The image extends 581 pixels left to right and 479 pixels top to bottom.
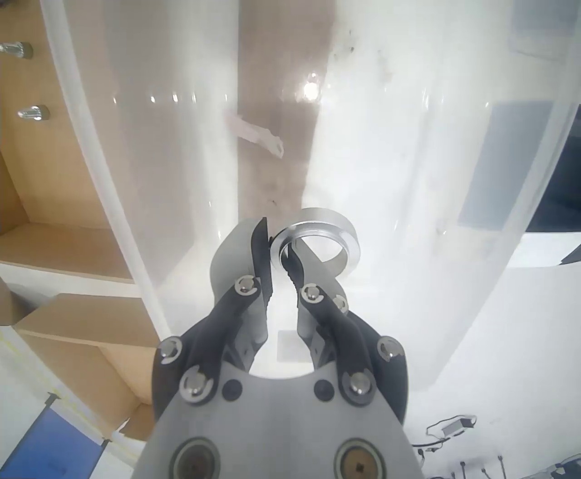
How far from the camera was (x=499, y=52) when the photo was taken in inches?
5.00

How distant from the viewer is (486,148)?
15.9cm

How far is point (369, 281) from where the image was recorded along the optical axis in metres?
0.233

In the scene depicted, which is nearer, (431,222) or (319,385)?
(319,385)

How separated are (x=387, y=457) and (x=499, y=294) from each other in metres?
0.338

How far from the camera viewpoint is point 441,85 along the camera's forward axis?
14.3cm

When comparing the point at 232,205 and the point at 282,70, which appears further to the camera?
the point at 232,205

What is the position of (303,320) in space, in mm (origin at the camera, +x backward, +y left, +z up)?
(-91, -9, -34)

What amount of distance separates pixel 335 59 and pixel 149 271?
184 millimetres

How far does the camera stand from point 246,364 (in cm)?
8.5

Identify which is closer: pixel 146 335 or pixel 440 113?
pixel 440 113

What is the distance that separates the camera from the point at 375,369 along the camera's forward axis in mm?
67

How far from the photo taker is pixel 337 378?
0.201 ft

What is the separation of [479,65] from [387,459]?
8.68 inches

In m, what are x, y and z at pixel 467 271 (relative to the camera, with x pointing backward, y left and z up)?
(-0.215, -0.191, -0.033)

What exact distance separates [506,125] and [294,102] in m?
0.160

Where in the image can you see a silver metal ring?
(351,245)

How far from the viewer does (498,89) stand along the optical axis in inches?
5.45
